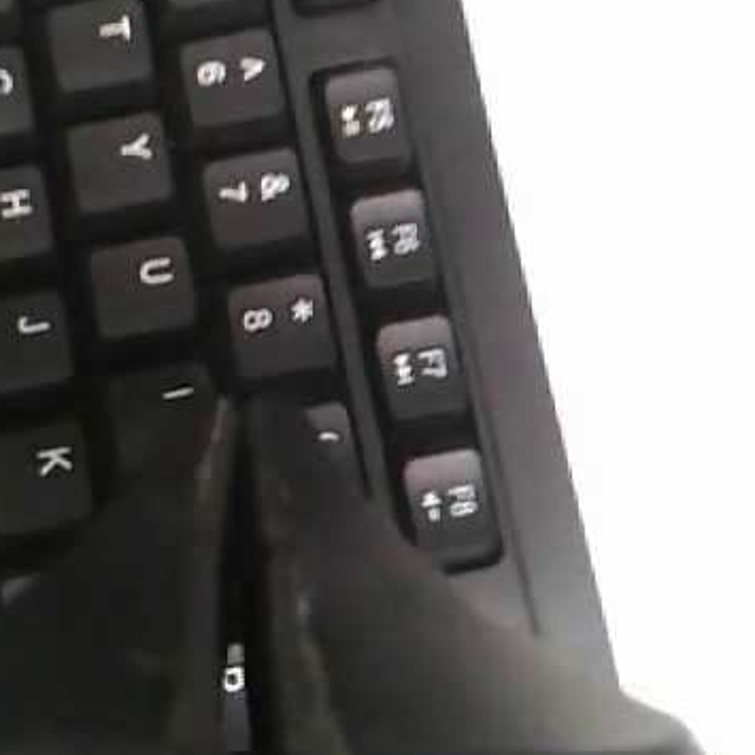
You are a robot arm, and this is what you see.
Q: How far are the pincers' tips from the keyboard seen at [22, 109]? Reply in plain English.
A: Straight-line range from the fingertips to the keyboard: 7.2cm.
